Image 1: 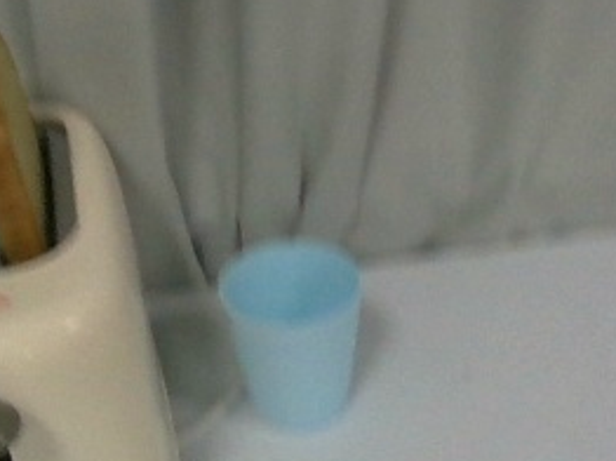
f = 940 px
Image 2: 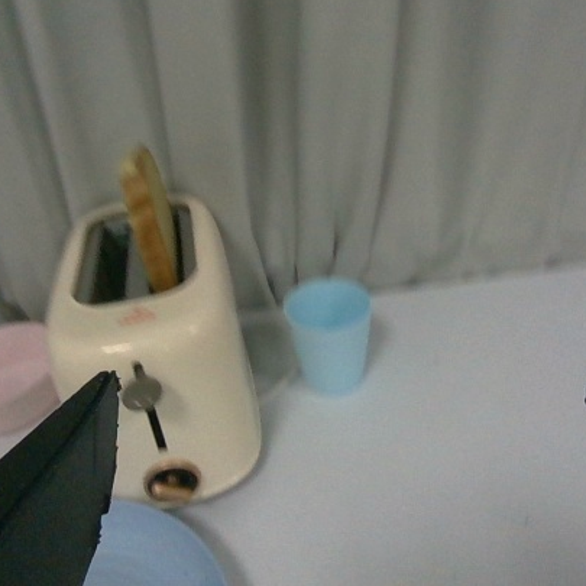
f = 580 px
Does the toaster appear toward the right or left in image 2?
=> left
